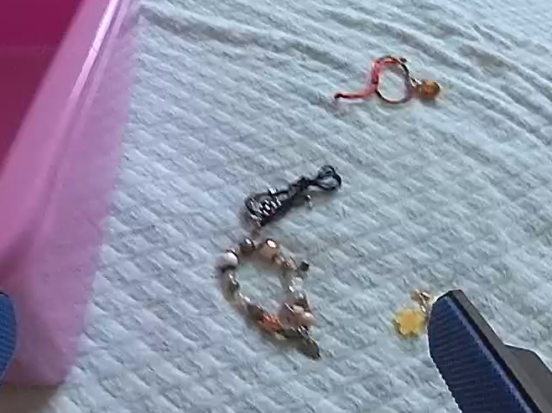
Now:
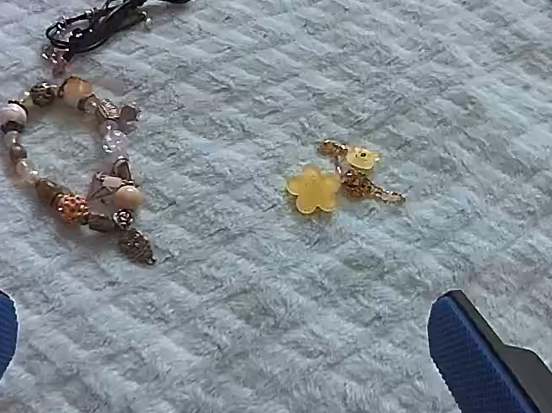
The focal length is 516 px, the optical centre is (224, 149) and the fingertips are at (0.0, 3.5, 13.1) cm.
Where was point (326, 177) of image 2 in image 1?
[416, 313]
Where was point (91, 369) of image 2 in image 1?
out of view
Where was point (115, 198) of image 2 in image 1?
[297, 319]
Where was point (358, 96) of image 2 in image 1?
[437, 263]
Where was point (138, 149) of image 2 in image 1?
[309, 289]
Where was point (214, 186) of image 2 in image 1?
[354, 315]
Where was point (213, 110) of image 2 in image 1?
[353, 268]
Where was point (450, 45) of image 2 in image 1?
[496, 228]
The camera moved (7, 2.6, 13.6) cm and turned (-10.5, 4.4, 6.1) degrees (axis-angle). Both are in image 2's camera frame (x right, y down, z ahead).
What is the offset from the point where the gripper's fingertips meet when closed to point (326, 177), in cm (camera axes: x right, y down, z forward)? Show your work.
Same point in image 1: (416, 313)
Lens distortion: too large to triangulate
Depth by eye: about 19.8 cm
Right of the camera = (x - centre x) * depth / focal length = (326 - 224) * 19.8 / 516 = 3.9 cm
Down from the camera = (y - centre y) * depth / focal length = (177 - 149) * 19.8 / 516 = 1.1 cm
Offset = (right, down, depth) - fingertips = (3.9, 1.1, 19.8) - (0.0, 3.5, 13.1) = (3.9, -2.4, 6.7) cm
Between the fingers? no
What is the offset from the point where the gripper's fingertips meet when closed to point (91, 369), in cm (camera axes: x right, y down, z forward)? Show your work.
Same point in image 1: out of view, so can't triangulate
Depth by eye: about 15.7 cm
Right of the camera: about -4.4 cm
Down from the camera: about 7.3 cm
Offset = (right, down, depth) - fingertips = (-4.4, 7.3, 15.7) - (0.0, 3.5, 13.1) = (-4.4, 3.8, 2.6) cm
Between the fingers? no
